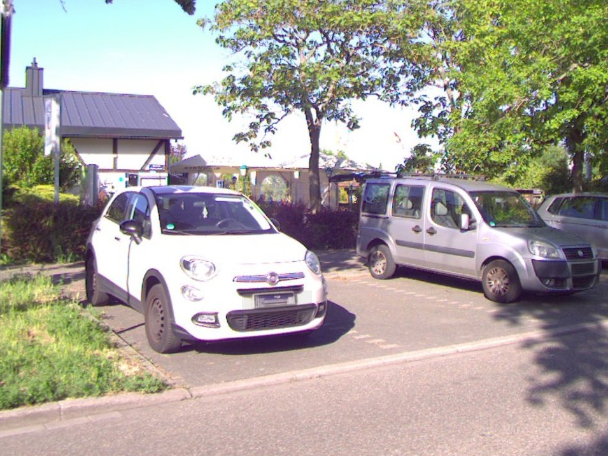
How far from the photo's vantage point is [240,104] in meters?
17.7

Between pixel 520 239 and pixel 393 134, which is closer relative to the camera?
pixel 520 239

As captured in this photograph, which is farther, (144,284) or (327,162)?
(327,162)

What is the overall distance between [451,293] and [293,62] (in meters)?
9.39

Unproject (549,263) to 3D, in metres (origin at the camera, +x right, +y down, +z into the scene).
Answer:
(3.39, 0.46, 9.01)

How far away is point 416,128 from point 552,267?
12.0 meters

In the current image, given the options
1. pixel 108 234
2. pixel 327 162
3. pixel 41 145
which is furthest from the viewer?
pixel 327 162

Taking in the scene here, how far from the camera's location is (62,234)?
1173 cm

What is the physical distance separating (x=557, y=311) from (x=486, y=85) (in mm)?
7041

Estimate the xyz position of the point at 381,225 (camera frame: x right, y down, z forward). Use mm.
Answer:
(1376, -53, 11400)

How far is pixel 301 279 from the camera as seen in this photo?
20.2 feet

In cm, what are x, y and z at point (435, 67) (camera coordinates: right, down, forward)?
(391, -464, 1884)

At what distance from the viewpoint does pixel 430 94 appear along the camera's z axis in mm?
23460

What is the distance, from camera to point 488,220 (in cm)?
974

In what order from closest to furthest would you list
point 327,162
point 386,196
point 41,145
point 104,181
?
point 386,196 → point 41,145 → point 104,181 → point 327,162

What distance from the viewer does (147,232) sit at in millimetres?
6424

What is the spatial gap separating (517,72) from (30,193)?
10397 mm

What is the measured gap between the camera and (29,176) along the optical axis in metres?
15.7

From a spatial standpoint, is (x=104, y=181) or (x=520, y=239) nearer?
(x=520, y=239)

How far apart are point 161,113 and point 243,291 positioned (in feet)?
51.1

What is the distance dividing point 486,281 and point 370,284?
1812 millimetres

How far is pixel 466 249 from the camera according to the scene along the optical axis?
998 cm

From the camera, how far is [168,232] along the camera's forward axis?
6420 millimetres
